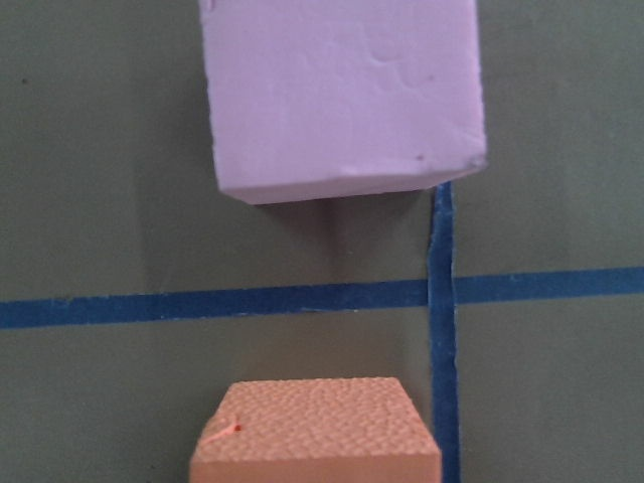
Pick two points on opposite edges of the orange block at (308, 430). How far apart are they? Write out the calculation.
True size: about 5.7 cm
Edges: (204, 430), (427, 430)
Apparent size = 427 - 204 = 223 px
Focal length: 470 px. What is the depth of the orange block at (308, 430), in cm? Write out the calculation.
Distance from the camera = focal length * true size / apparent size = 470 * 5.7 / 223 = 12.0 cm
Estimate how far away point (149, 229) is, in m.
0.164
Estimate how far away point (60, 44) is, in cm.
16.2
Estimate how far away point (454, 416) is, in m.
0.168
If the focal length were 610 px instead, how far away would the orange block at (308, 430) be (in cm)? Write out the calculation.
Distance from the camera = focal length * true size / apparent size = 610 * 5.7 / 223 = 15.6 cm
